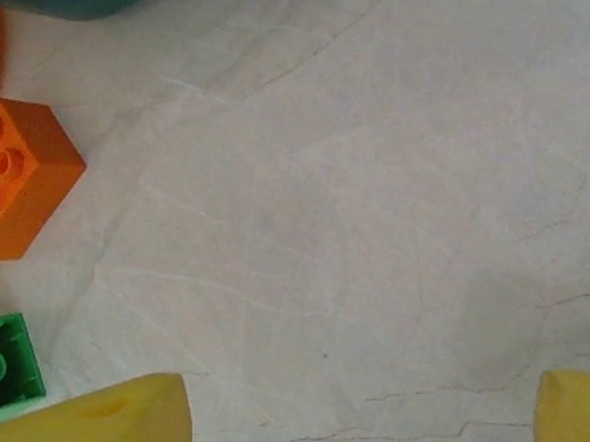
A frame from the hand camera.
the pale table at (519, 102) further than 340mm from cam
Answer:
no
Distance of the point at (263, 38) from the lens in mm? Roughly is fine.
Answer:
177mm
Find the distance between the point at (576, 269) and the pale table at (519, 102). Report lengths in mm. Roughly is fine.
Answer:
40mm
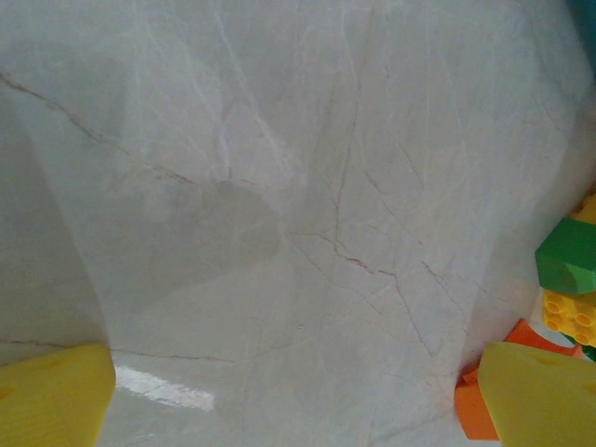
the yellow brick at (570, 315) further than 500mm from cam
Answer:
no
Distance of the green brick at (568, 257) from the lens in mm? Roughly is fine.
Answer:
195mm
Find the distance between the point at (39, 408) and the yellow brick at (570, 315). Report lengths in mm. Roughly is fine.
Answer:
263mm
